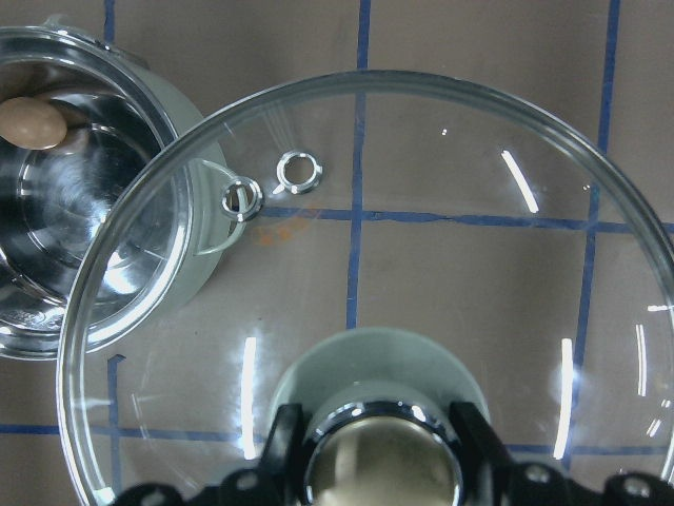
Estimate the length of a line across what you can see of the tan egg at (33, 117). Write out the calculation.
Physical size: about 4.0 cm
Opposite edges: (33, 99), (33, 149)
Apparent size = 149 - 99 = 50 px
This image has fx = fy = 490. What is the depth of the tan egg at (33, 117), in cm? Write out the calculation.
Depth = focal length * physical size / apparent size = 490 * 4.0 / 50 = 39.2 cm
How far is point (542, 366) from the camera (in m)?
0.498
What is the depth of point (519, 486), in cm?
10.5
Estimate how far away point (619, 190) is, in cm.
18.5
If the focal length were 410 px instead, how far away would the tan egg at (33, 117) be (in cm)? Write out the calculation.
Depth = focal length * physical size / apparent size = 410 * 4.0 / 50 = 32.8 cm
